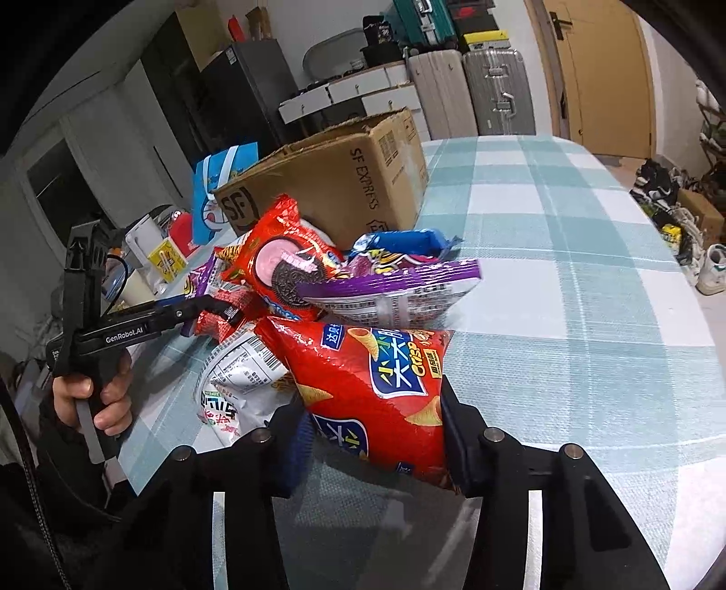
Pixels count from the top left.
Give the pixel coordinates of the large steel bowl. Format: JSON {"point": null}
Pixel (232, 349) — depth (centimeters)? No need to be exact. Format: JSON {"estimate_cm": 14}
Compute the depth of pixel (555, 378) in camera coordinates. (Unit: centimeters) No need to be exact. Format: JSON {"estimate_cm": 12}
